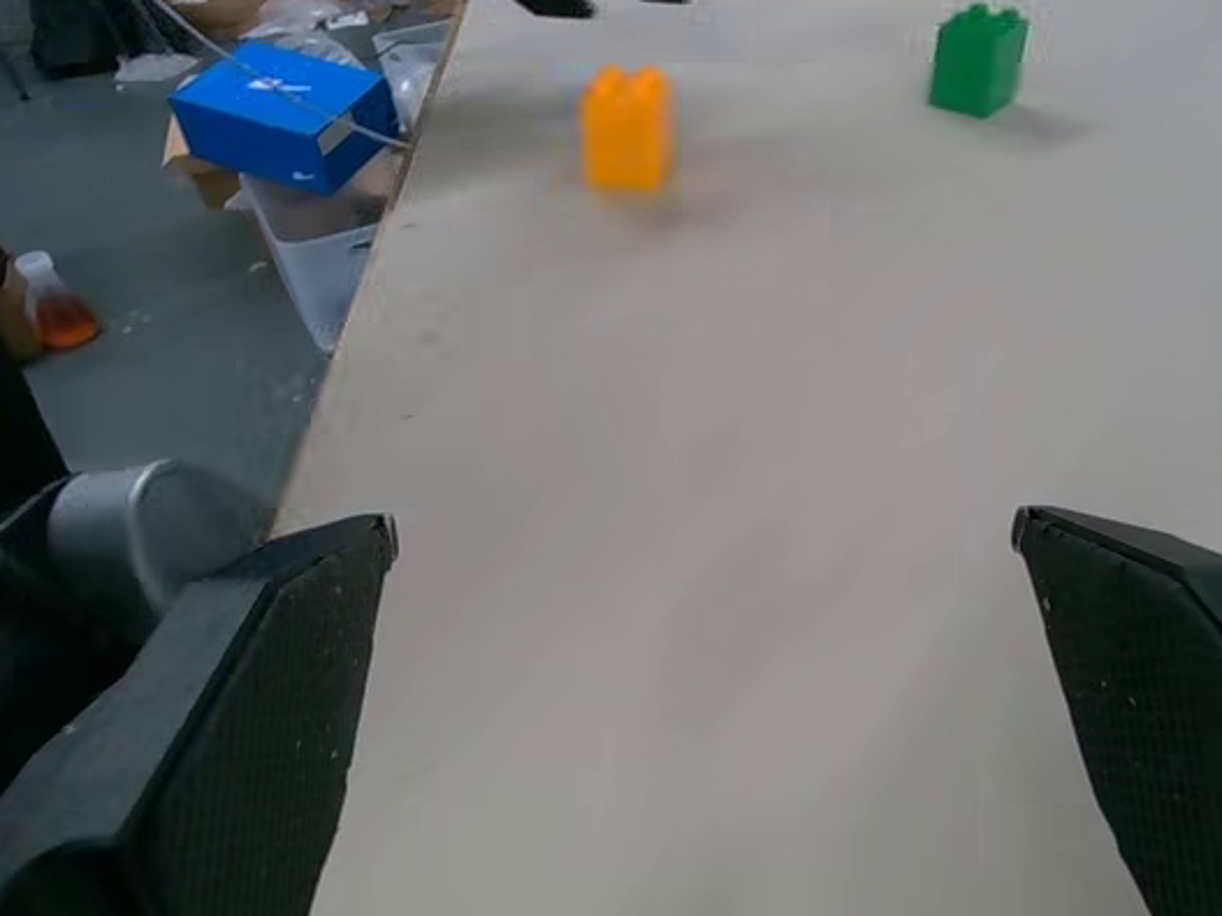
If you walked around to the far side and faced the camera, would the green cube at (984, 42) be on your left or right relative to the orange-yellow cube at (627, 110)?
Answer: left
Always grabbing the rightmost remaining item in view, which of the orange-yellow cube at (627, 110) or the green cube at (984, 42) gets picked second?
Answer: the orange-yellow cube
